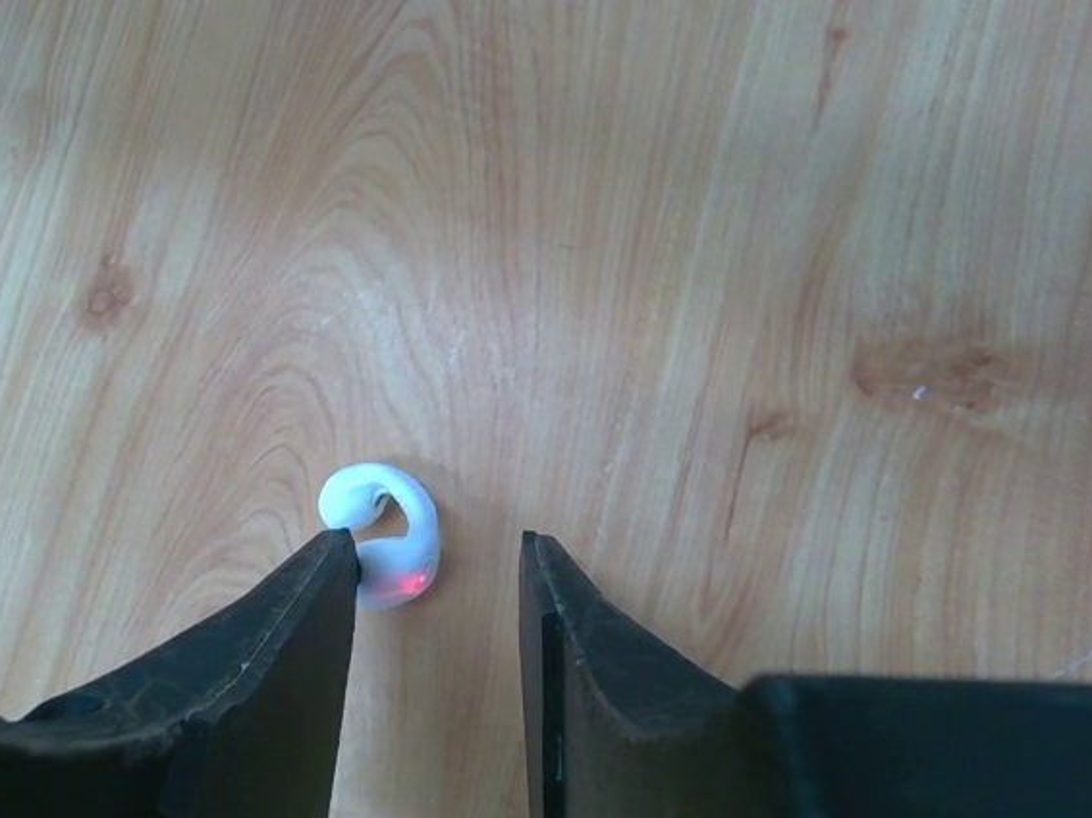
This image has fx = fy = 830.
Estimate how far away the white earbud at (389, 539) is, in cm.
16.0
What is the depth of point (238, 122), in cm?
18.0
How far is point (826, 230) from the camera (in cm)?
15.5
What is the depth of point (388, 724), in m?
0.16
